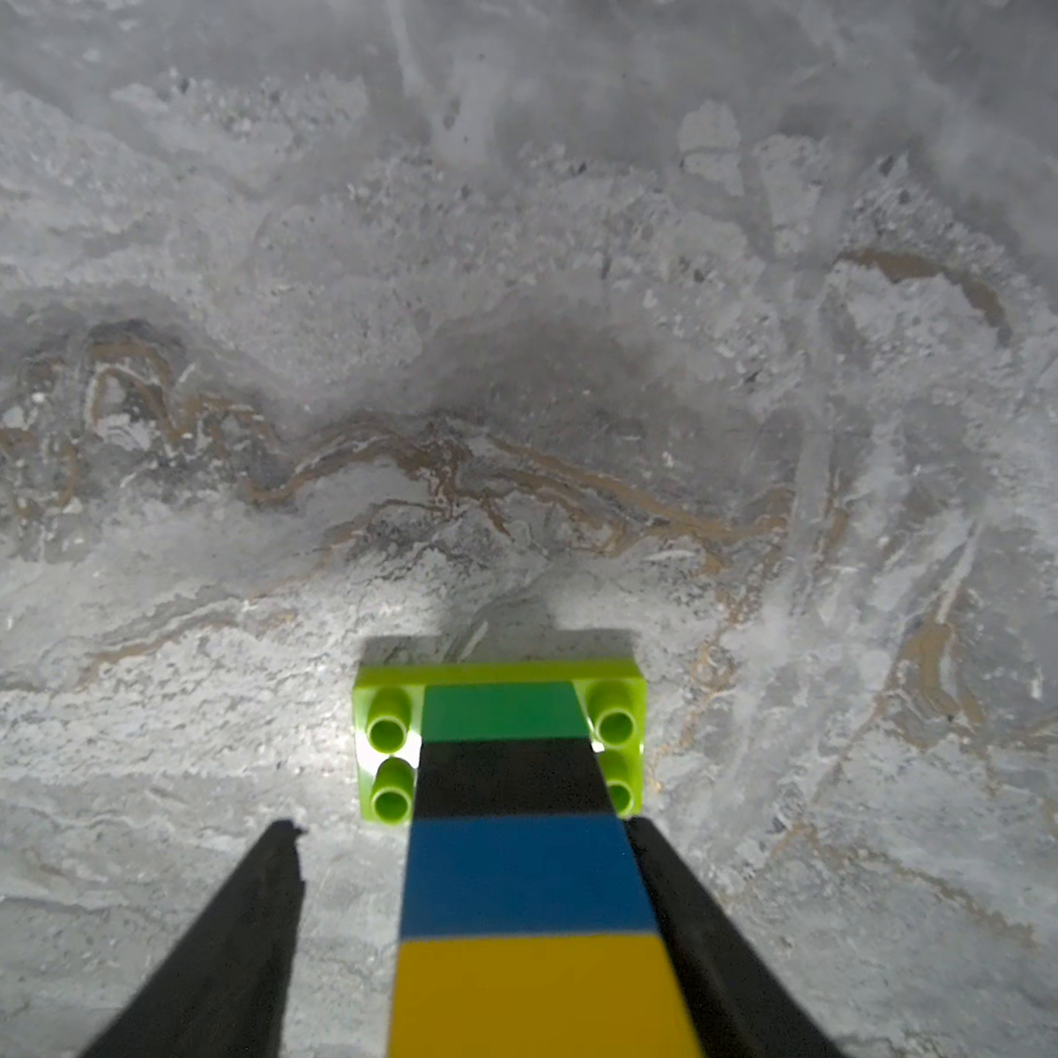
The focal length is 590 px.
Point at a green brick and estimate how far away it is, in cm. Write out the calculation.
Location: (481, 711)
Edges: (421, 713), (582, 710)
Apparent span = sqrt((582 - 421)^2 + (713 - 710)^2) = 161 px
Physical span ≈ 3.2 cm
Distance = focal length * physical span / apparent span = 590 * 3.2 / 161 = 11.7 cm
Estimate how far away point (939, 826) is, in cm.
14.5
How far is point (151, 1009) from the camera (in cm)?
6.1
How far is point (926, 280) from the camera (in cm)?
12.0
